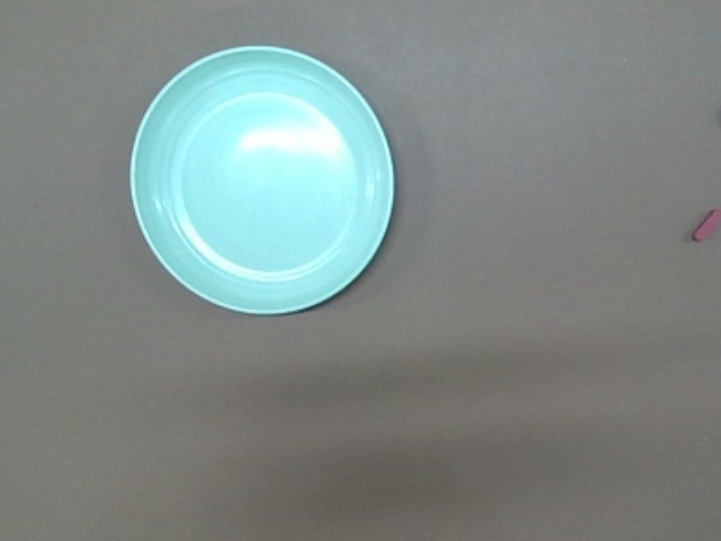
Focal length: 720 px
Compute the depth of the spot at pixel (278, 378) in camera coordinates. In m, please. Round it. 0.58
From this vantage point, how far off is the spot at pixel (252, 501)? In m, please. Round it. 0.60
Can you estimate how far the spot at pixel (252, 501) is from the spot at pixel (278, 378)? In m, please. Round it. 0.11
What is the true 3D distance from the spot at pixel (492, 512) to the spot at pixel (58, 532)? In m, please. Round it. 0.37
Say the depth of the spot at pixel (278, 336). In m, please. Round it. 0.58
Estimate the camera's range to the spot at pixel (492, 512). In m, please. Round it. 0.58
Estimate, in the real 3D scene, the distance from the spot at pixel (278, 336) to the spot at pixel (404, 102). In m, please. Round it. 0.21
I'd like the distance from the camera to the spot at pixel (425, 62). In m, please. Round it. 0.56
